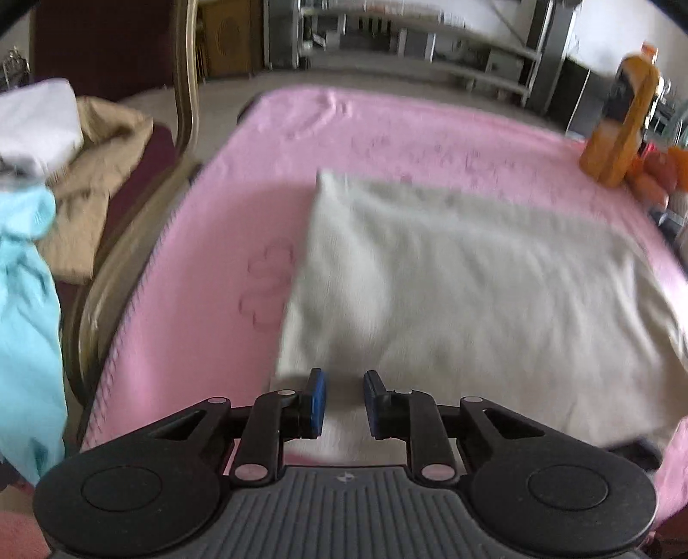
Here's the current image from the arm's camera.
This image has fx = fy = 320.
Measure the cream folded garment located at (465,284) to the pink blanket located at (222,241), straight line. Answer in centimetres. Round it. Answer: Around 19 centimetres
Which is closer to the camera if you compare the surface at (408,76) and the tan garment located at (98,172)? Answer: The tan garment located at (98,172)
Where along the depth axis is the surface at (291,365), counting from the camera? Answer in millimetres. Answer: Around 157 millimetres
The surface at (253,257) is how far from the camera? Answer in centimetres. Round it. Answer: Around 23 centimetres
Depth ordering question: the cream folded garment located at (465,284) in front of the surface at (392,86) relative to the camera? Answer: Yep
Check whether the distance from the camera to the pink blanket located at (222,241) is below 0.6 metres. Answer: Yep
